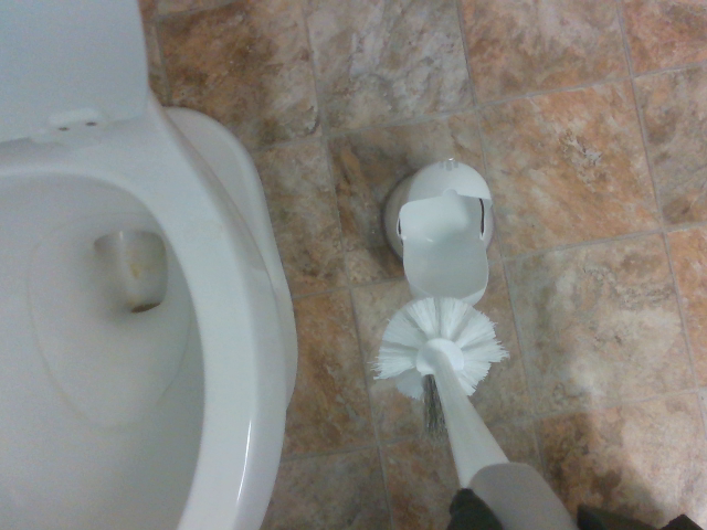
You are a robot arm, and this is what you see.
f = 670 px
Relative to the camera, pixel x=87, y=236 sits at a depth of 67.9 centimeters.
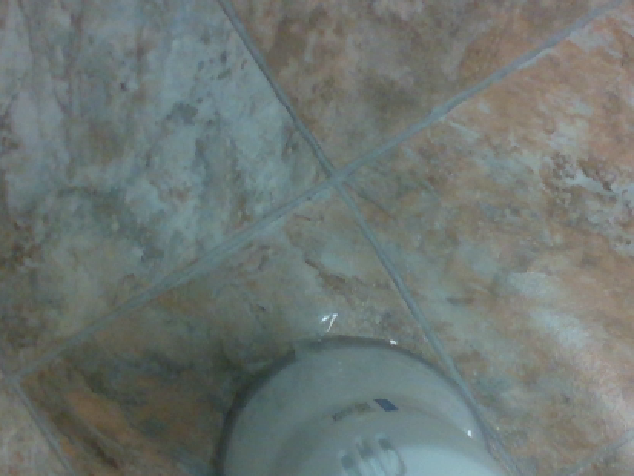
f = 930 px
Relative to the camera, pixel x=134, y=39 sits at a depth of 48.3 centimeters.
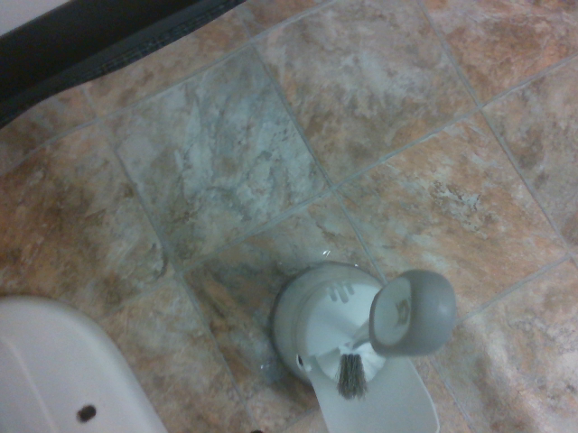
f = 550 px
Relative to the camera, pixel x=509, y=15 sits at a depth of 65.2 centimeters.
